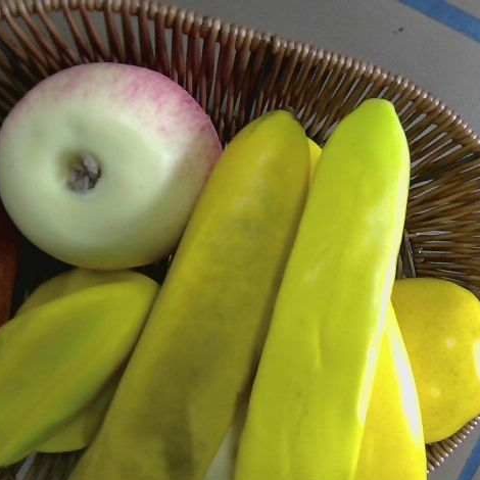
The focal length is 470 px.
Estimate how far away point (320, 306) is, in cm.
13.5
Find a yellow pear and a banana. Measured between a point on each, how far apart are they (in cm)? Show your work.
Yellow pear: pixel (445, 324), depth ~ 19.7 cm
Banana: pixel (302, 433), depth ~ 13.2 cm
Difference in the image plane ~ 6.5 cm
Depth difference = 19.7 - 13.2 = 6.5 cm
Total distance = sqrt(difference in the image plane**2 + depth difference**2) = sqrt(6.5**2 + 6.5**2) = 9.2 cm
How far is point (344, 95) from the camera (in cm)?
20.9
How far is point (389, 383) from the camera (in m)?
0.164
